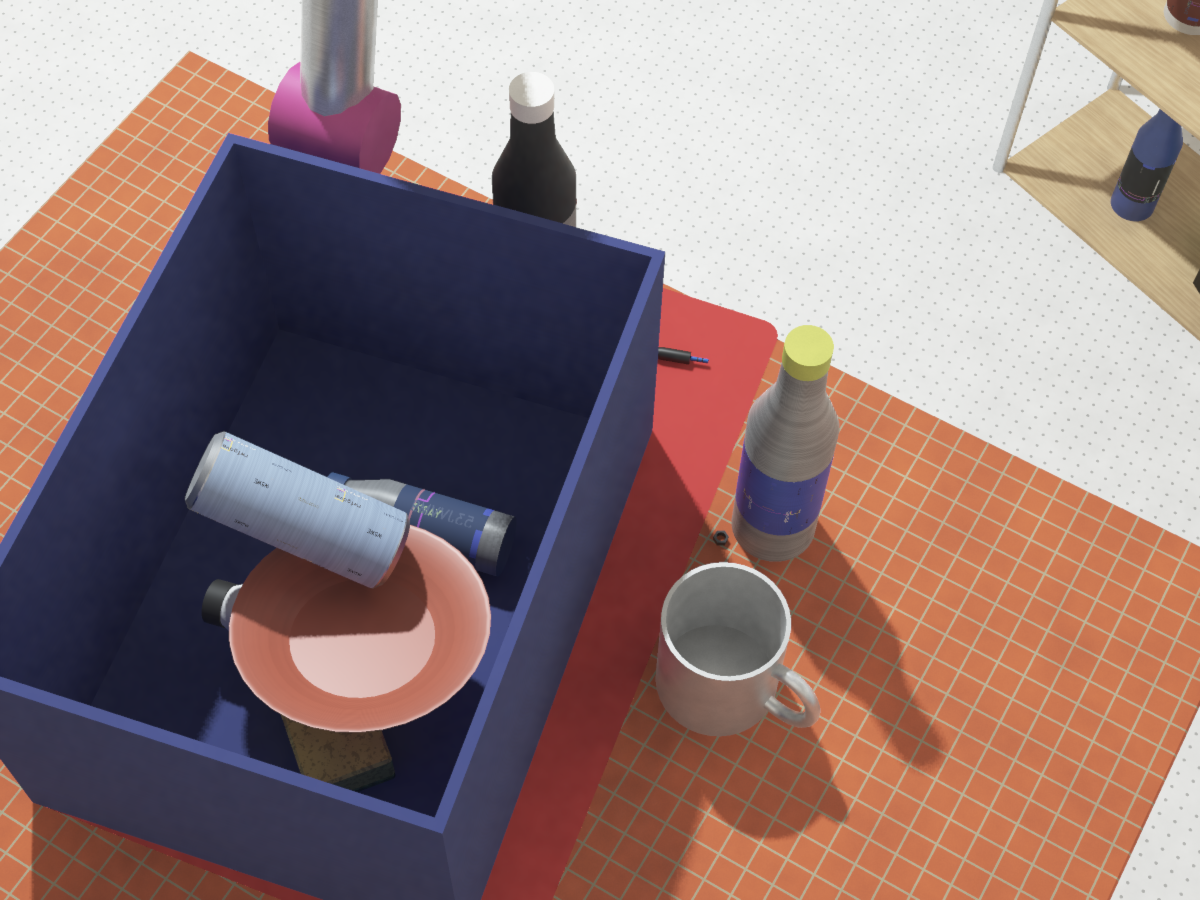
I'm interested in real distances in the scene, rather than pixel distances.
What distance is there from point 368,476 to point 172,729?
22.8 cm

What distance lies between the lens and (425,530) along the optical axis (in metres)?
1.208

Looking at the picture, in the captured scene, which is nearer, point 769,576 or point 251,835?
point 251,835

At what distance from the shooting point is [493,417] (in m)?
1.356

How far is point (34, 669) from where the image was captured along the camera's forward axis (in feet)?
3.717

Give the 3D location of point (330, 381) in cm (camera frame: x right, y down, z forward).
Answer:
(-20.0, -5.1, 136.9)

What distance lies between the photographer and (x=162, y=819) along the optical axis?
1.135 metres

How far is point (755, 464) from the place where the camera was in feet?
3.959

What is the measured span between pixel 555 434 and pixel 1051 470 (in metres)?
1.149

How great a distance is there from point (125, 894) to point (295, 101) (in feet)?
1.724

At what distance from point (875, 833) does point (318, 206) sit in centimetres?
55.4

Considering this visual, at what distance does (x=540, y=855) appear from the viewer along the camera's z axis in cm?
119.3

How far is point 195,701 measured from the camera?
1240 mm

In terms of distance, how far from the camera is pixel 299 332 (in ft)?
4.549

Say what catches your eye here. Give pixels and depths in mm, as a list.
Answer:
- plug [678, 356]: 1377 mm
- plate [360, 636]: 1173 mm

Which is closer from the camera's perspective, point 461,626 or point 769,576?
point 461,626

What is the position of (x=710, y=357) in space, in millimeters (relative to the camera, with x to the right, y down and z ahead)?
(83, -70, 1388)

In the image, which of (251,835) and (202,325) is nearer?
(251,835)
